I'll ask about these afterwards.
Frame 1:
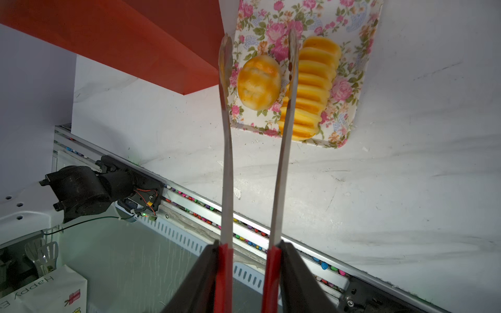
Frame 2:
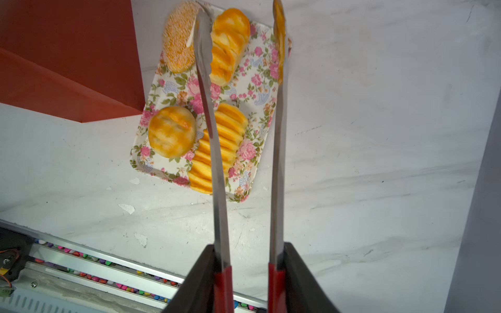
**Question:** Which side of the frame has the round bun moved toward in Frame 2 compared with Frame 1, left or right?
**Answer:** Left

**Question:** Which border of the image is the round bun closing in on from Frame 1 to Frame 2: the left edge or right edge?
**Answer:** Left edge

